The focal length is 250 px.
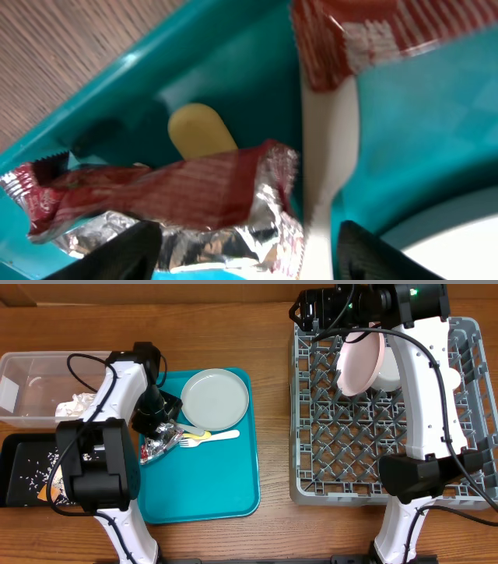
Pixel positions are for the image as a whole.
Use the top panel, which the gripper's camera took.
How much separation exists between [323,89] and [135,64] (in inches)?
2.75

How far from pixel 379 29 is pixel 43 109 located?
0.142 m

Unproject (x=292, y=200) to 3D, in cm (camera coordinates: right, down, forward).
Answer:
(2.0, 2.8, 11.7)

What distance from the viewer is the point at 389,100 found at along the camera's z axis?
9.3cm

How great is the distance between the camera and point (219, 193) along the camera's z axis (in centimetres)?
9.2

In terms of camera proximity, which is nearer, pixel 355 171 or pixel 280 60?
pixel 280 60

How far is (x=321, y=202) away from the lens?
10.9cm

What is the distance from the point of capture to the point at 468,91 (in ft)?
0.287

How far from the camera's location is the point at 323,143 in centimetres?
9.8

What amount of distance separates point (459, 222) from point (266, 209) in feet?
0.241

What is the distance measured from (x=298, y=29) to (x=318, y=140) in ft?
0.140

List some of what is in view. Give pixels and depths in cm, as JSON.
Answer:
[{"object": "red-and-white wrapper", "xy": [175, 195], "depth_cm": 9.5}, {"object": "yellow spoon", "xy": [201, 132], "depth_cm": 10.3}, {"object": "pale fork", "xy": [331, 140], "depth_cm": 9.8}]

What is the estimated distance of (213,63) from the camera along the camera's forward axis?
0.094 meters

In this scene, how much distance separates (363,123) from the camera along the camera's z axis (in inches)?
3.87

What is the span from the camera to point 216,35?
0.282 feet

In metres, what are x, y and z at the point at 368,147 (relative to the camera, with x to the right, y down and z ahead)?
(0.049, 0.003, 0.104)
